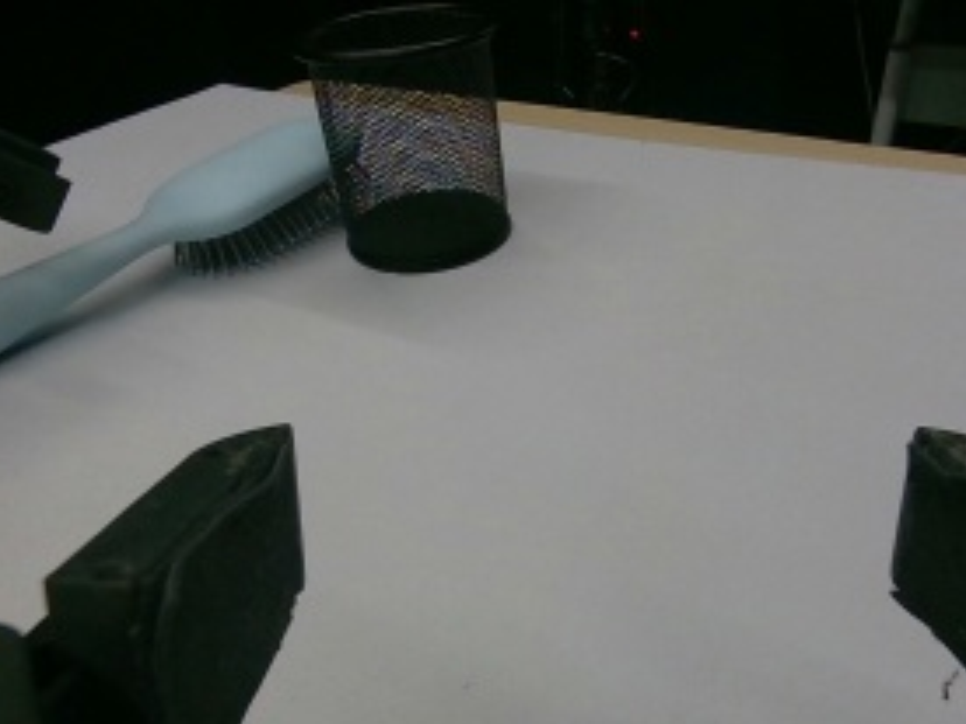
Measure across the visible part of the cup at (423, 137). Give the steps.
Physical span ≈ 7.5 cm
Edges: (328, 146), (499, 131)
Apparent span = √((499 - 328)² + (146 - 131)²) = 172 px
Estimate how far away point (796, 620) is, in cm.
19.4
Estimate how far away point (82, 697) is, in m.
0.062
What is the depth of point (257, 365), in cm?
30.6
